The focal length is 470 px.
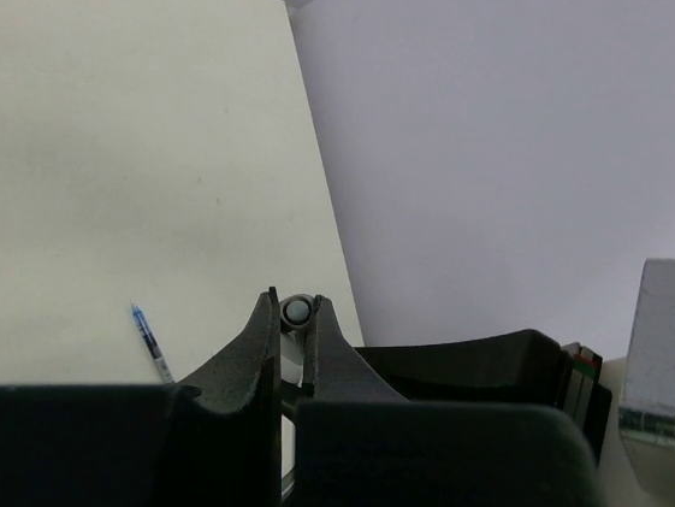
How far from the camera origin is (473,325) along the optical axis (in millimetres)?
779

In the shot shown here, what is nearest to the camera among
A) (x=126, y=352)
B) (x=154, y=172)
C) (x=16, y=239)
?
(x=16, y=239)

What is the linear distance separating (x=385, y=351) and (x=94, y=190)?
1.269 ft

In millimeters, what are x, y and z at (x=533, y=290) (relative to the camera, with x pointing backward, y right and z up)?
(-722, 297, -57)

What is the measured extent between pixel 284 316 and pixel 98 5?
0.519m

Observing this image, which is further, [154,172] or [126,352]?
[154,172]

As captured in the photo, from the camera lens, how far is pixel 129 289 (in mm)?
470

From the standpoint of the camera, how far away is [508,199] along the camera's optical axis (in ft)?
2.350

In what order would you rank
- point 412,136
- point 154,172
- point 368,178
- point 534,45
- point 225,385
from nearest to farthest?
point 225,385 → point 154,172 → point 534,45 → point 412,136 → point 368,178

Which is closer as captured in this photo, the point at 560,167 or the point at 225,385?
the point at 225,385

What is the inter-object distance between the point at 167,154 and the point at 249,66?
22.7 centimetres

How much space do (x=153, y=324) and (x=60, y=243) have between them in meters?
0.123

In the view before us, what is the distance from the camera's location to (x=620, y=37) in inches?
24.13

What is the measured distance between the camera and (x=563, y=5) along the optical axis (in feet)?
2.084

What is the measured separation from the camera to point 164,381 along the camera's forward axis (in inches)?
19.15

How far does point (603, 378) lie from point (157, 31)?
1.918ft

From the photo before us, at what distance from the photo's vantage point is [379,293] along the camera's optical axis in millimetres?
852

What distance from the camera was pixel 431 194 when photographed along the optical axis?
0.772 meters

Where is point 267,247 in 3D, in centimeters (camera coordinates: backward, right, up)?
(-66.1, -9.8, 0.8)

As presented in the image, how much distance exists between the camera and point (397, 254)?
82.2 cm

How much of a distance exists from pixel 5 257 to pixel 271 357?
38.8 cm

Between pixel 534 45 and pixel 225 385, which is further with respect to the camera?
pixel 534 45

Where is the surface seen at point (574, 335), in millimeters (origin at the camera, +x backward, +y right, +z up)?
(-706, 351, -121)
